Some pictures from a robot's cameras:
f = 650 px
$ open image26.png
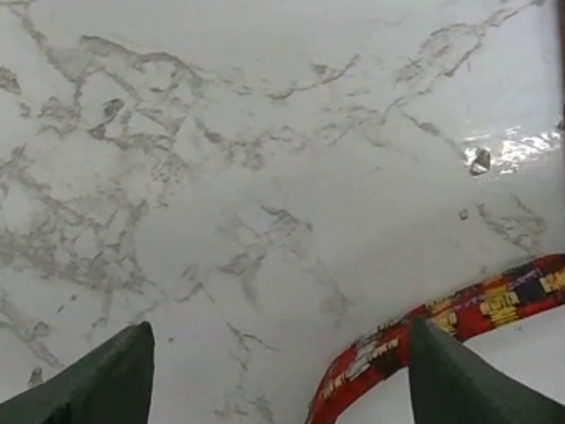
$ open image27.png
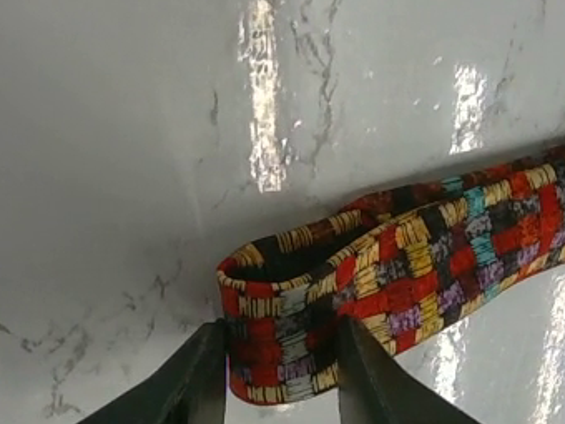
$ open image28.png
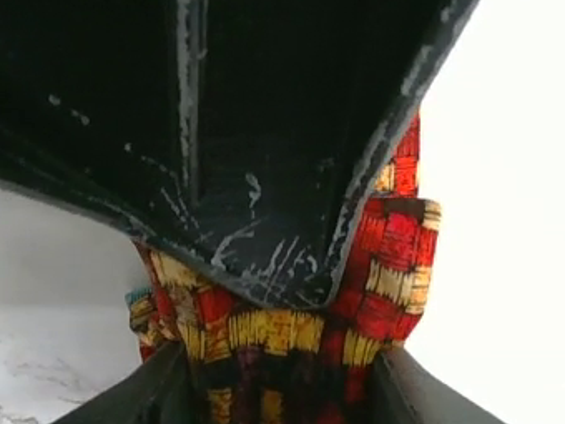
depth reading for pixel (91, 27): 66 mm.
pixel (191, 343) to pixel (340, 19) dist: 71 mm.
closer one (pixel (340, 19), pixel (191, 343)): Pixel (340, 19).
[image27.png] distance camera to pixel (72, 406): 150 mm.
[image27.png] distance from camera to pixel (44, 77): 123 mm.
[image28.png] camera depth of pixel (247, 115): 77 mm.
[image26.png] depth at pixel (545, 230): 172 mm.
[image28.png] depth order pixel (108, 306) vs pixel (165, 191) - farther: Pixel (108, 306).
